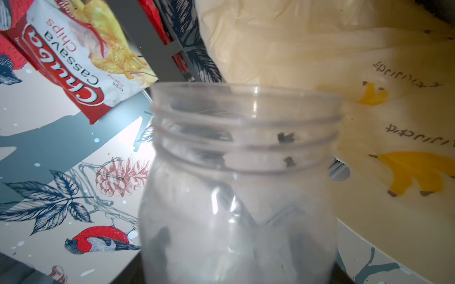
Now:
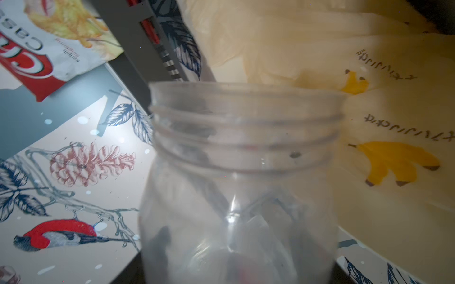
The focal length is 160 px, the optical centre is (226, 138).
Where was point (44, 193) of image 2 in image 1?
[90, 202]
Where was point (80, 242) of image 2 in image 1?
[116, 248]
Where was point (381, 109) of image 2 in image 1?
[404, 119]
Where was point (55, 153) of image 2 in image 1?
[100, 166]
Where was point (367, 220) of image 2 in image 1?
[389, 231]
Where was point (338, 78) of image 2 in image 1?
[356, 90]
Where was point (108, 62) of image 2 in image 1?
[145, 89]
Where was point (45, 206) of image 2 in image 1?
[90, 213]
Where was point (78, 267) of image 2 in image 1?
[112, 272]
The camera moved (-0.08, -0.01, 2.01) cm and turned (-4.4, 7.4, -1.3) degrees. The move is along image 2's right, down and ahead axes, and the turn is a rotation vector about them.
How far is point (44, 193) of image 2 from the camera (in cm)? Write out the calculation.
In image 1: (90, 202)
Lens distortion: small
With the camera's turn undone = (90, 202) rotated by (4.4, -7.4, 1.3) degrees = (53, 192)
Shift in x = 53 − 44 = 9 px, too small to triangulate
Depth ≈ 36.7 cm
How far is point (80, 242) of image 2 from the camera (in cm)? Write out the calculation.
In image 1: (116, 248)
Lens distortion: small, but non-square pixels can throw off triangulation
Depth ≈ 44.0 cm
